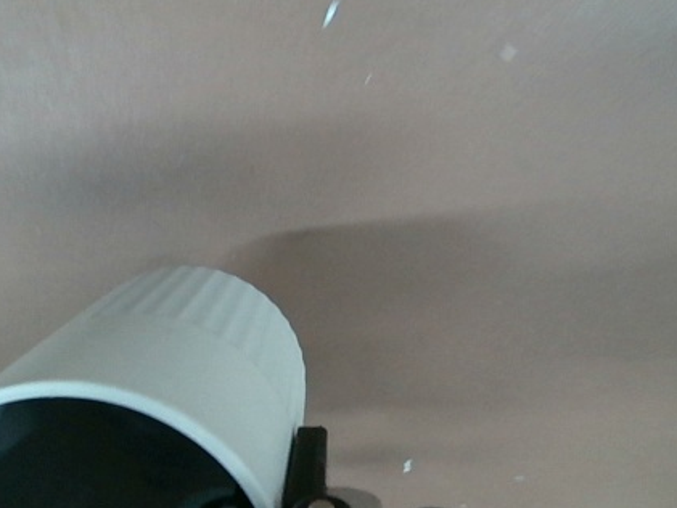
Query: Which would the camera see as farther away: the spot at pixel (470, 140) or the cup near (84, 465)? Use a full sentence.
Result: When the spot at pixel (470, 140) and the cup near (84, 465) are compared by camera distance, the farther is the spot at pixel (470, 140).
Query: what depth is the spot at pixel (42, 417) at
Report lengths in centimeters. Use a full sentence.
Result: In this image, the depth of the spot at pixel (42, 417) is roughly 17 cm.
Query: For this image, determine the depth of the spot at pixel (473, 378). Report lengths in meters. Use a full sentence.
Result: Seen from the camera, the spot at pixel (473, 378) lies at a depth of 0.25 m.
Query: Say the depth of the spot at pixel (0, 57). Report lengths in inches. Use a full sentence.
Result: In this image, the depth of the spot at pixel (0, 57) is roughly 9 in.
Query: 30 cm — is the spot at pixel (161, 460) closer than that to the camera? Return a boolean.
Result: True
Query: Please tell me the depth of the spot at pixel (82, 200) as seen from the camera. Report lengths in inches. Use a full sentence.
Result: Measured from the camera, the spot at pixel (82, 200) is 9 in away.
